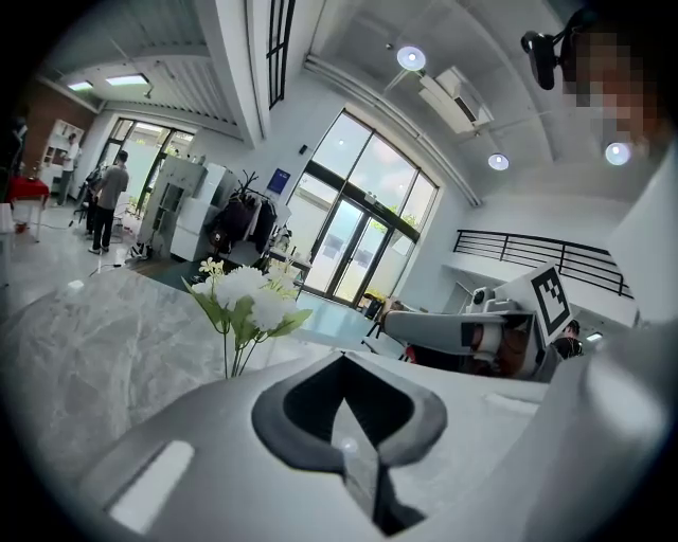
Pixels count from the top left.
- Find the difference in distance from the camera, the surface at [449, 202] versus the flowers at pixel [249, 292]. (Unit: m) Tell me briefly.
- 3.92 m, approximately.
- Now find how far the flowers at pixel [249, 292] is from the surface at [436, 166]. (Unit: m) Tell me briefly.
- Just about 5.43 m.
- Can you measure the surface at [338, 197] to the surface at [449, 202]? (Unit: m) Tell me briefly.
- I get 3.43 m.
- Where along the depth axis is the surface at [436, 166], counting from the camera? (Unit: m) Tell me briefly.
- I'd estimate 3.64 m.
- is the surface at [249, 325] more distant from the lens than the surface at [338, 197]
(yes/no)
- No
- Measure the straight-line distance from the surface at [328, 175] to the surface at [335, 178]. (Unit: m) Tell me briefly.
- The distance is about 0.16 m.
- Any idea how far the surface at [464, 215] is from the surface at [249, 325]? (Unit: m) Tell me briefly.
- Around 6.22 m, point to point.
